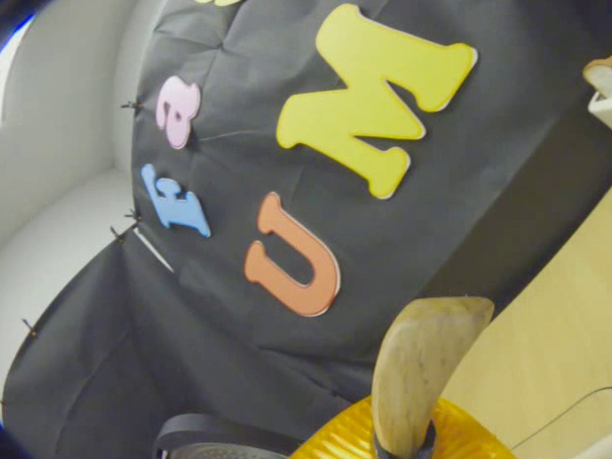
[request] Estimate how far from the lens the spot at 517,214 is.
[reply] approx. 0.502 meters
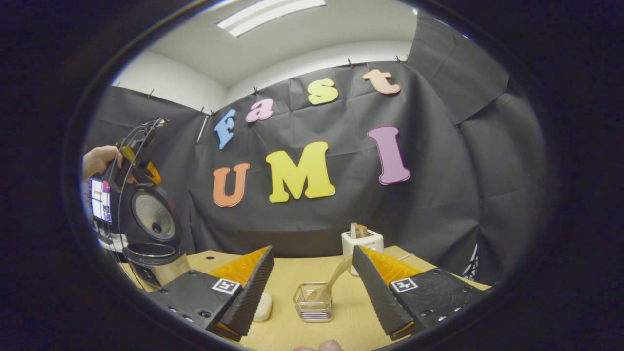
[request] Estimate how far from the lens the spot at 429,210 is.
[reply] approx. 0.587 meters
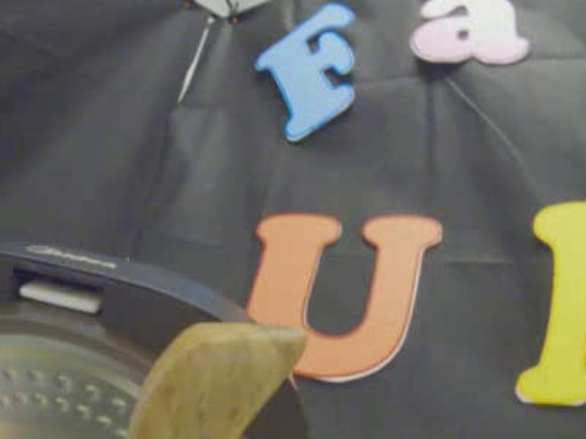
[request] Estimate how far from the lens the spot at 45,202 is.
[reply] approx. 0.915 meters
